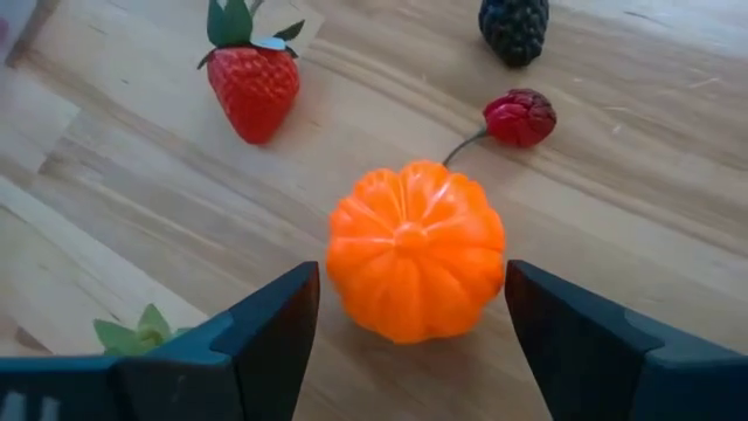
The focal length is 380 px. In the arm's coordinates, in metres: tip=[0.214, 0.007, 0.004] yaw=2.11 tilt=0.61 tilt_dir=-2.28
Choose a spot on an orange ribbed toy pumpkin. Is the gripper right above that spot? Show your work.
Orange ribbed toy pumpkin: pixel (416, 235)
Where the gripper would land: (417, 277)
Offset right in the picture ≈ 0.002 m
Offset up in the picture ≈ 0.009 m
Picture right, in the arm's axes = (cos(yaw), sin(yaw)) = (cos(2.11), sin(2.11)) = (-0.513, 0.858)
Picture up, in the arm's axes = (-sin(yaw), cos(yaw)) = (-0.858, -0.513)
Move = offset right × picture right + offset up × picture up = 0.002 × (-0.513, 0.858) + 0.009 × (-0.858, -0.513) = (-0.009, -0.003) m
Target = tip + move = (0.214, 0.007) + (-0.009, -0.003) = (0.205, 0.004) m
Length of the move = √((-0.009)² + (-0.003)²) = 0.009 m
Lined up (within 0.02 m)? 0.009 < 0.02, so yes
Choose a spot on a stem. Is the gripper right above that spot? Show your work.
Stem: pixel (482, 133)
Where the gripper would land: (417, 277)
Offset right in the picture ≈ 0.021 m
Offset up in the picture ≈ 0.051 m
Picture right, in the arm's axes = (cos(yaw), sin(yaw)) = (cos(2.11), sin(2.11)) = (-0.513, 0.858)
Picture up, in the arm's axes = (-sin(yaw), cos(yaw)) = (-0.858, -0.513)
Move = offset right × picture right + offset up × picture up = 0.021 × (-0.513, 0.858) + 0.051 × (-0.858, -0.513) = (-0.055, -0.008) m
Target = tip + move = (0.214, 0.007) + (-0.055, -0.008) = (0.159, -0.001) m
Length of the move = √((-0.055)² + (-0.008)²) = 0.056 m
Lined up (within 0.02 m)? 0.056 ≥ 0.02, so no
